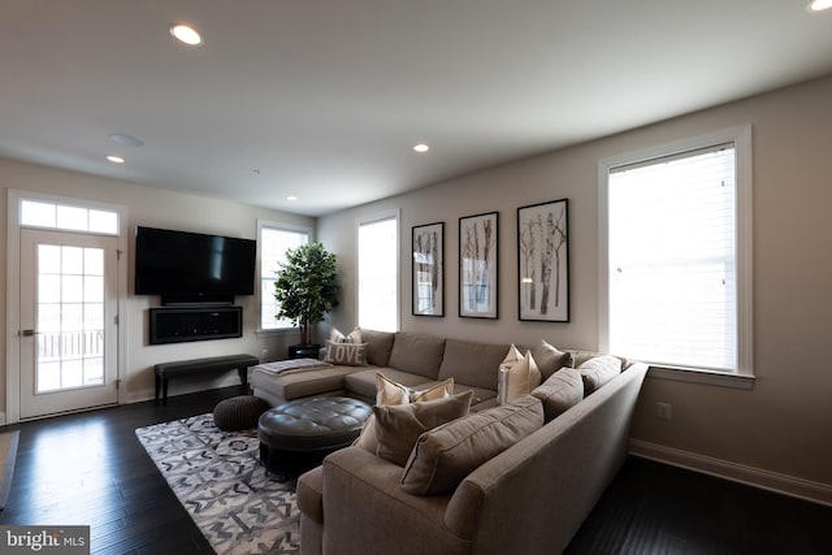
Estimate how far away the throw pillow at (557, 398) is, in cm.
194.1
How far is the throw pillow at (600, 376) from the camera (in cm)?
246.7
